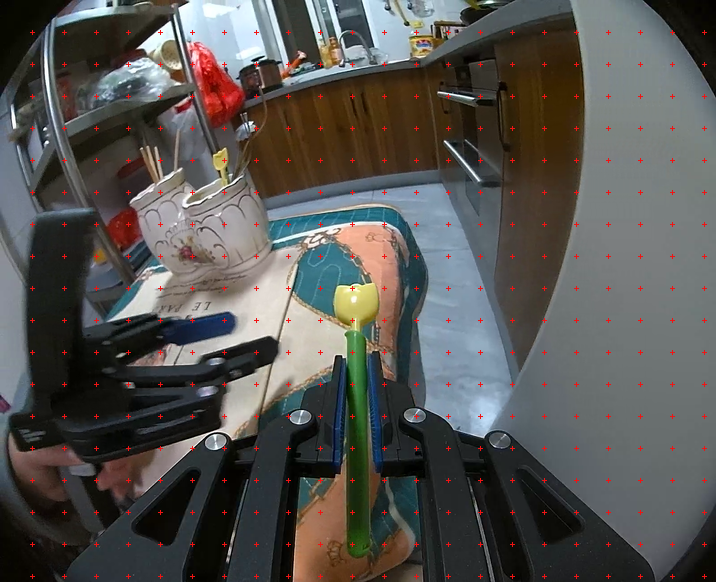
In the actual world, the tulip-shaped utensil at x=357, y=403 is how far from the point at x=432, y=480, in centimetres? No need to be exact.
Straight line: 6 cm.

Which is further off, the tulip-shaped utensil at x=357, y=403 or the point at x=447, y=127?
The point at x=447, y=127 is deeper.

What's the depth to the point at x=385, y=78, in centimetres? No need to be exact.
I'd estimate 115 cm.

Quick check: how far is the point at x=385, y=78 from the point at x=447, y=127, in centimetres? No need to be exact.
My estimate is 52 cm.

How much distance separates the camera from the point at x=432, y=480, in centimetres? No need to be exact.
Maybe 5 cm.

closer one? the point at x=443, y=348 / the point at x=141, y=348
That would be the point at x=141, y=348.

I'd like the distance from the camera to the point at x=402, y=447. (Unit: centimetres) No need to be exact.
Maybe 7 cm.

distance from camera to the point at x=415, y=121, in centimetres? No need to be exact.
131 cm from the camera.

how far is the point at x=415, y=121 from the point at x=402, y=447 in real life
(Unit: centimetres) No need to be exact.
165 cm or so.

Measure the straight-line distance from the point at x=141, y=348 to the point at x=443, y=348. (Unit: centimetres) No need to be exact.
75 cm or so.

